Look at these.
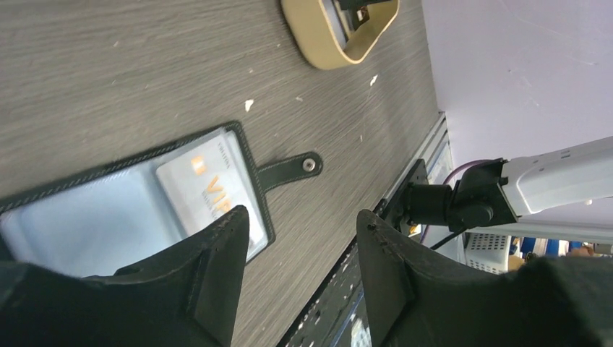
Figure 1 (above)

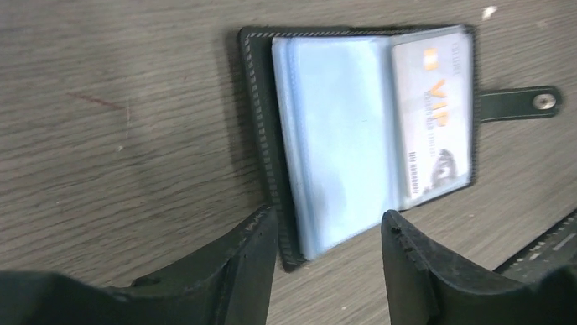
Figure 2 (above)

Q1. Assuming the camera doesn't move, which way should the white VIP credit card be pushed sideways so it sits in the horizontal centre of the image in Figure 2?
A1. left

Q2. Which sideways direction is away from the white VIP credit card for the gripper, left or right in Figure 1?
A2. right

